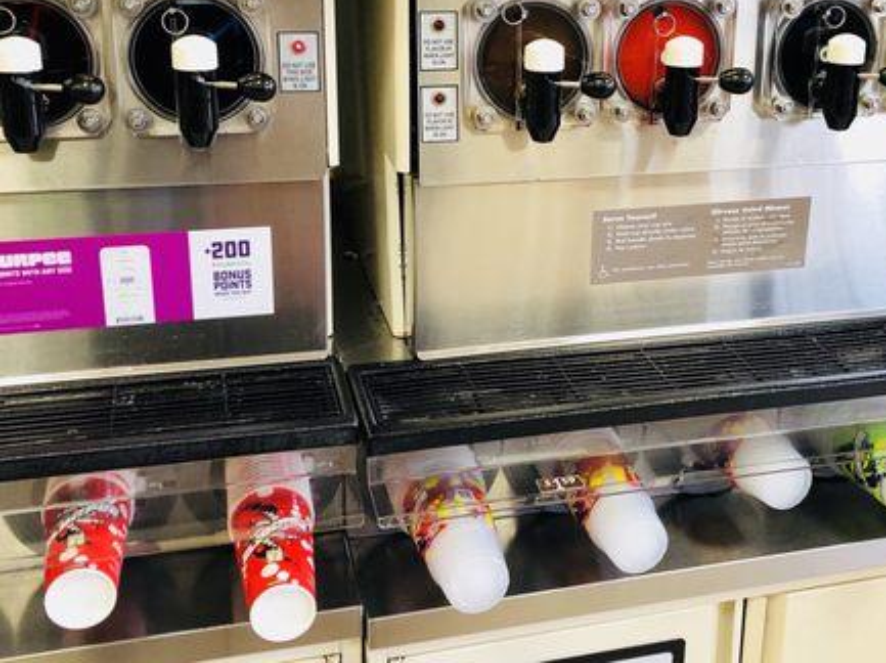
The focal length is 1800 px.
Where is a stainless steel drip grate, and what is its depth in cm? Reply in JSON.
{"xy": [706, 373], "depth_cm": 176.0}
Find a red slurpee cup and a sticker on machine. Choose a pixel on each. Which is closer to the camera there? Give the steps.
Red slurpee cup: at (275, 543), depth: about 158.6 cm
Sticker on machine: at (698, 240), depth: about 180.7 cm
Compare the depths: 158.6 < 180.7
Answer: red slurpee cup
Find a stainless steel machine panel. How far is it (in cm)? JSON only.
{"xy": [741, 48], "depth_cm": 172.5}
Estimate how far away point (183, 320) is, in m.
1.685
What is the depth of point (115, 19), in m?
1.562
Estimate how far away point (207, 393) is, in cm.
166.6
